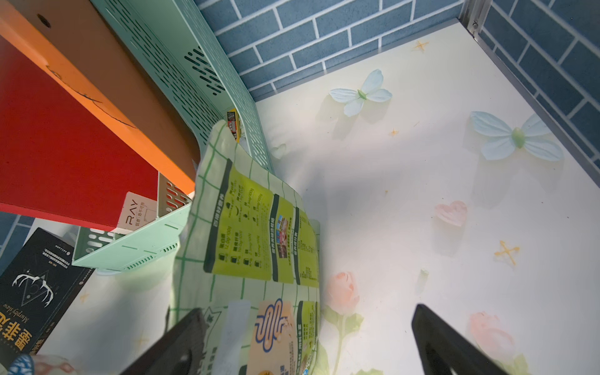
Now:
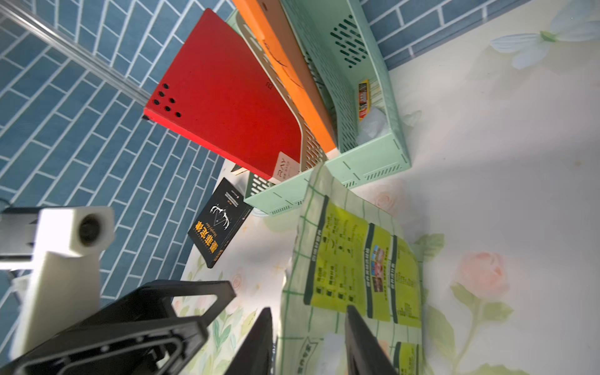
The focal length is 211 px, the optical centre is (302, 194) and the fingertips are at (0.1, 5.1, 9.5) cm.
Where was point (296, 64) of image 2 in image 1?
[124, 95]
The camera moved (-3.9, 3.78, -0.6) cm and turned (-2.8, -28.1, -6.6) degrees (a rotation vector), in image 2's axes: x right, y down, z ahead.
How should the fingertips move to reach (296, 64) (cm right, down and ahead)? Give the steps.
In image 1: (124, 95)
Lens distortion: small, but non-square pixels can throw off triangulation
Depth ≈ 26.9 cm
Right of the camera ≈ -0.8 cm
Down from the camera ≈ -15.5 cm
From the fingertips = (right, down, depth) − fingertips = (-0.8, -15.5, 26.9) − (0.1, 5.1, 9.5) = (-0.9, -20.6, 17.4) cm
Between the fingers? no
